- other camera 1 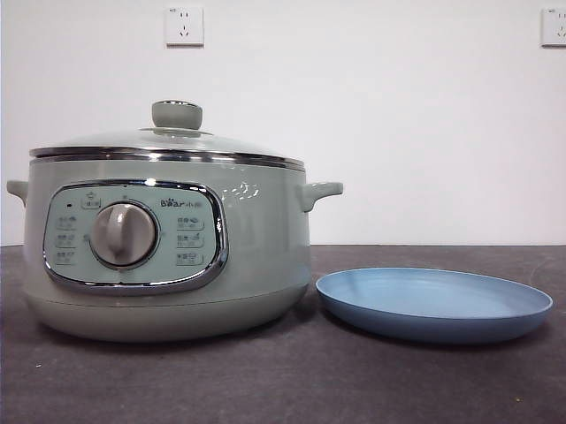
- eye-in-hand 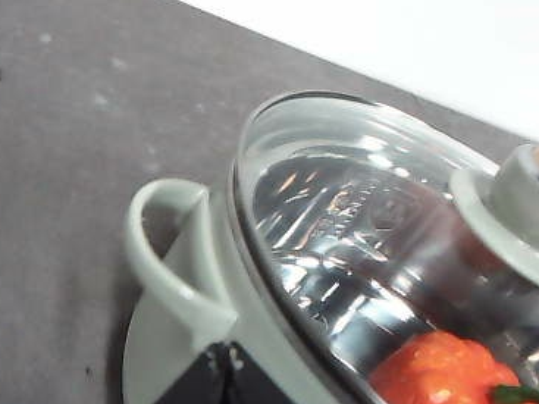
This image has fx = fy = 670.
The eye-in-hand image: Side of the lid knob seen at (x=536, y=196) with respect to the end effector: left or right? right
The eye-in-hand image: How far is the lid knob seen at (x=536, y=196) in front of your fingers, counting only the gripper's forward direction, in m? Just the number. 0.124
